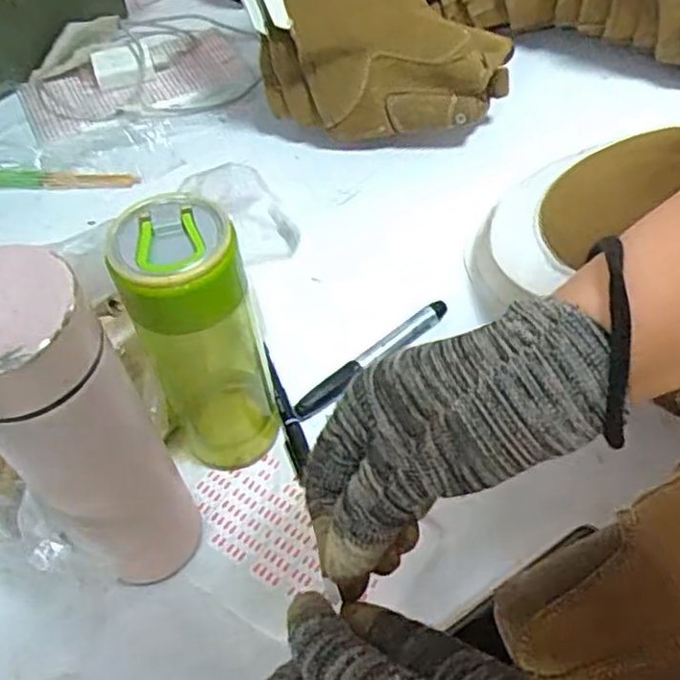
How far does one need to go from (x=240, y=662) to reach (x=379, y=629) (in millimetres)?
170

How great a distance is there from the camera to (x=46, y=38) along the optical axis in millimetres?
736

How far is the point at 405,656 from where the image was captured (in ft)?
0.829

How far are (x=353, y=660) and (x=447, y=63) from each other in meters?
0.521

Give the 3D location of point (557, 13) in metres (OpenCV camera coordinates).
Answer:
(0.215, -0.322, 0.711)

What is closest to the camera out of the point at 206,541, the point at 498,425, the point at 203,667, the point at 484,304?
the point at 498,425

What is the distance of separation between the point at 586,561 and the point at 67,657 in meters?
0.293

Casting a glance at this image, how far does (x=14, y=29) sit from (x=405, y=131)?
391 mm

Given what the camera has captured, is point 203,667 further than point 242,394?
No

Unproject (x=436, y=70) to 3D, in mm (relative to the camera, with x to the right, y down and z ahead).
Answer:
(83, -233, 622)

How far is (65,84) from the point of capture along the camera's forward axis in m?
0.751

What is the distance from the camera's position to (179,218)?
35.9 centimetres

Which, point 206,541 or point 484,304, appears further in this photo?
point 484,304

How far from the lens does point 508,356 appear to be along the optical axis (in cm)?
24.7

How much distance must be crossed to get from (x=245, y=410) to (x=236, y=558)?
9.6 cm

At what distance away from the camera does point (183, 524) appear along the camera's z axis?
40.8cm

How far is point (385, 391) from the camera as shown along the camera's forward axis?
266 mm

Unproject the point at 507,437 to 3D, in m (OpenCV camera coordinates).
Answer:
(0.056, 0.033, 0.243)

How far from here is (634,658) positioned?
0.321m

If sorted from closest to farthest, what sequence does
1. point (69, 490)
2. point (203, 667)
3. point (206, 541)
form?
point (69, 490) < point (203, 667) < point (206, 541)

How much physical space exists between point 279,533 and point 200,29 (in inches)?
23.62

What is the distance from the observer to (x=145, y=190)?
66.3 cm

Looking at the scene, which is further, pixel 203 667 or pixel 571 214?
pixel 571 214
